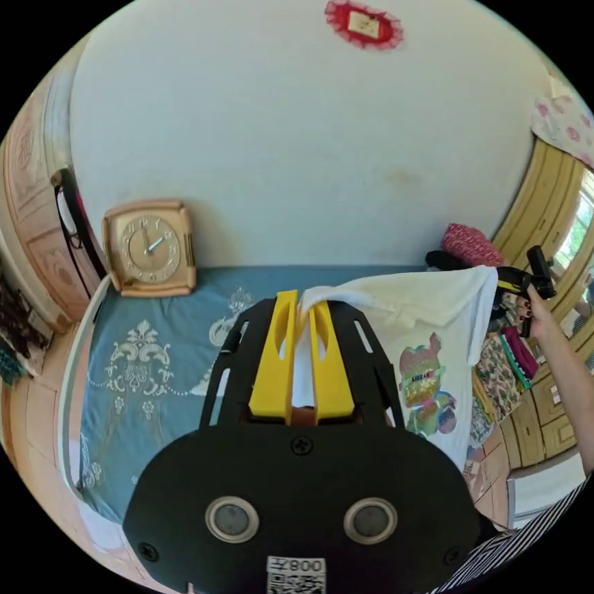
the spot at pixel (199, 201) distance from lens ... 603 mm
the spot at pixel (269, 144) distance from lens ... 520 mm
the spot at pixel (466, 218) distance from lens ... 858 mm
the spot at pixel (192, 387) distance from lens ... 478 mm
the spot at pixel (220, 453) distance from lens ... 43 mm
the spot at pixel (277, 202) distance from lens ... 678 mm
